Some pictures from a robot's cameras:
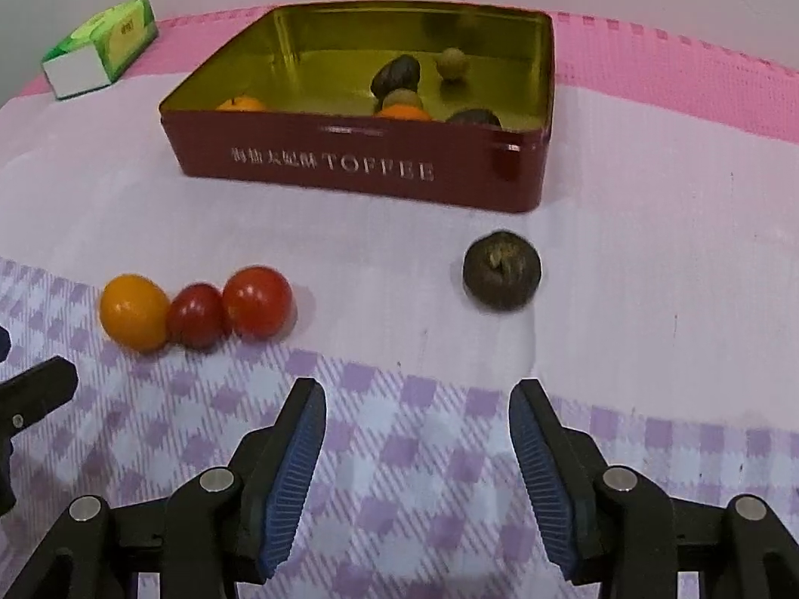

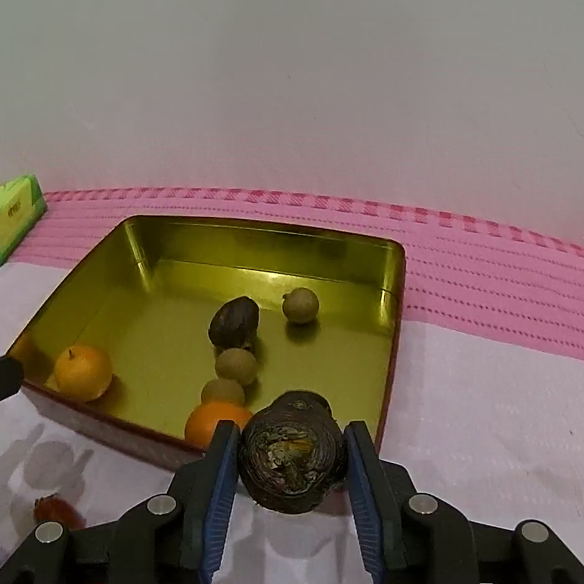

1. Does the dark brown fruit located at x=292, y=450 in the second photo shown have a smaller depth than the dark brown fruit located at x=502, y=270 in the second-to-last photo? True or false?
true
